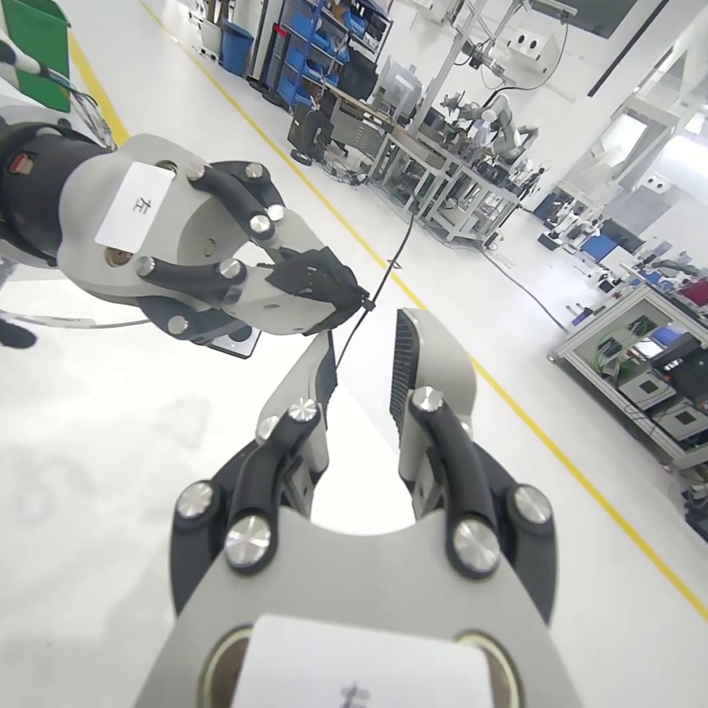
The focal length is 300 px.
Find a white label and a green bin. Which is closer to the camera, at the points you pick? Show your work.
White label: at (298, 662), depth ≈ 4.3 cm
Green bin: at (39, 25), depth ≈ 154.6 cm
Depths: 4.3 < 154.6
Answer: white label
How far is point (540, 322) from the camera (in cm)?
351.4
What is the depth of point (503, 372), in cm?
224.8
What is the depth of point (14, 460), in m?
0.265
